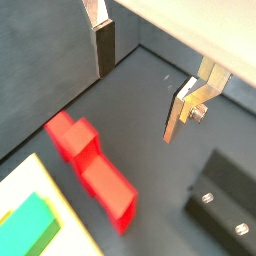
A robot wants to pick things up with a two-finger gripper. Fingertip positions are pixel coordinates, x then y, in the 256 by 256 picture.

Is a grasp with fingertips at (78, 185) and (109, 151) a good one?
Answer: Yes

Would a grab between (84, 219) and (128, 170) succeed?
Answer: Yes

